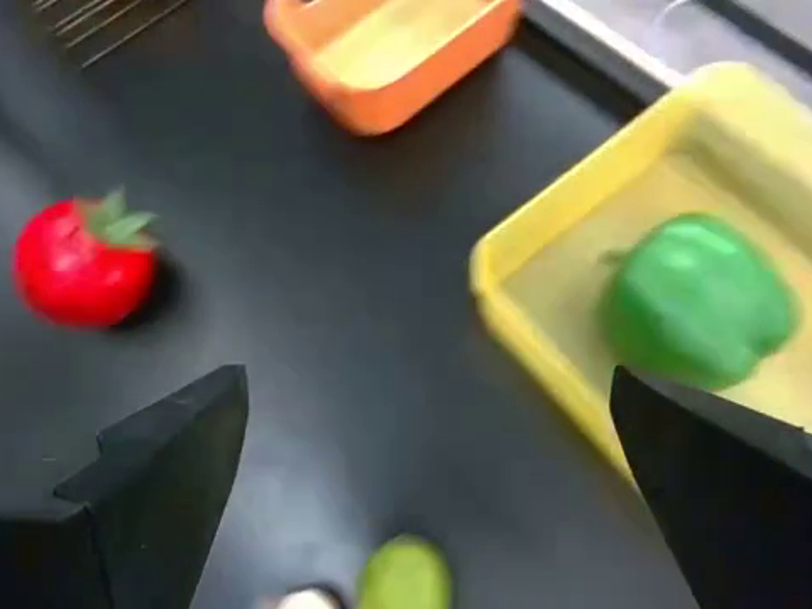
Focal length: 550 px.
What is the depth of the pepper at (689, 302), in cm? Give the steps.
Actual size ~ 7.8 cm
Edges: (646, 233), (739, 381)
Size in pixels = sqrt((739 - 646)**2 + (381 - 233)**2) = 175 px
Distance from the camera = focal length * actual size / size in pixels = 550 * 7.8 / 175 = 24.5 cm
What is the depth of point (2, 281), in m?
0.35
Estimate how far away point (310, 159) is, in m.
0.36
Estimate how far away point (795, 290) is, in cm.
30.9
